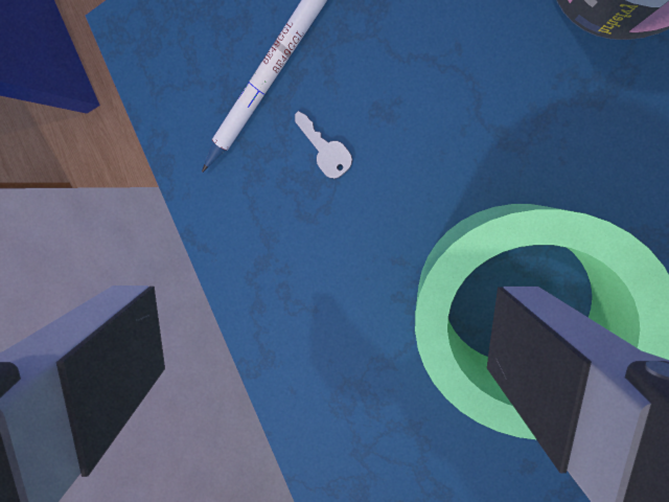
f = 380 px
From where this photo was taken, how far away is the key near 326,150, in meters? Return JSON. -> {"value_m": 0.219}
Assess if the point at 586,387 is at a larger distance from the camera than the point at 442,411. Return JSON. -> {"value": false}
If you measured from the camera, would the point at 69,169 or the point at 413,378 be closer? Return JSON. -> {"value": "point at 413,378"}
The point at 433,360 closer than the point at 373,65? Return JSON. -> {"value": true}
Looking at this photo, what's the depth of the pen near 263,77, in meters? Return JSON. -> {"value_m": 0.214}
